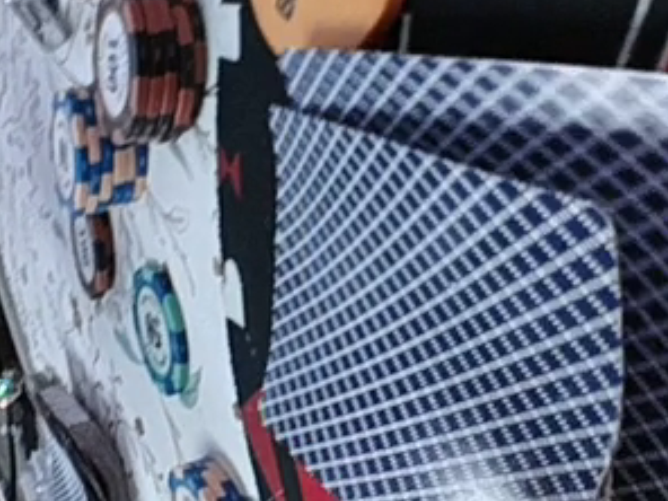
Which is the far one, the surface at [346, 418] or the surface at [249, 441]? It's the surface at [249, 441].
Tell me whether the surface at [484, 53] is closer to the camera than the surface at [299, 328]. Yes.
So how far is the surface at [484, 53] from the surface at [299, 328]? roughly 6 cm
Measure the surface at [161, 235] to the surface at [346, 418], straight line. Roughly 12 cm.
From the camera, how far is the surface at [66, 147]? 22 cm, roughly.
